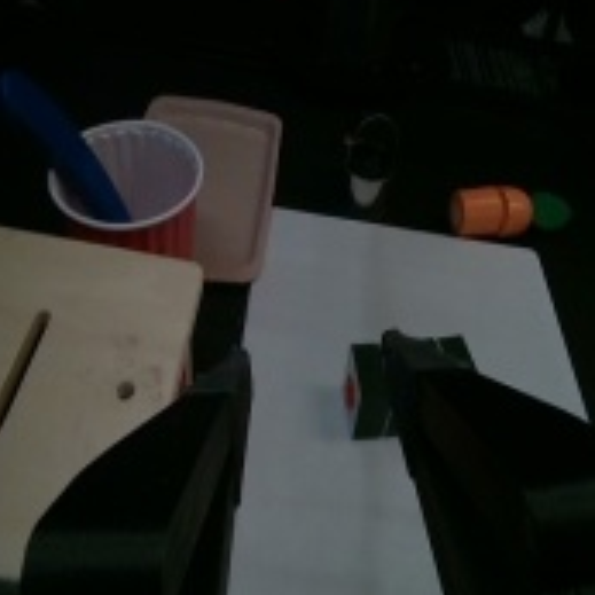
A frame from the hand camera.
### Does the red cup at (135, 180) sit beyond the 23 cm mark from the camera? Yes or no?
yes

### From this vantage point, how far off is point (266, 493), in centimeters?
35.5 cm

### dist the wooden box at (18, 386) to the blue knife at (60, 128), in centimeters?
13.8 cm

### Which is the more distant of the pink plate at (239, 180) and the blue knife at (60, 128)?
the pink plate

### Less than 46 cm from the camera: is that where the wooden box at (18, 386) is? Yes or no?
yes

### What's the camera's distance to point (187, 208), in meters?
0.347 m

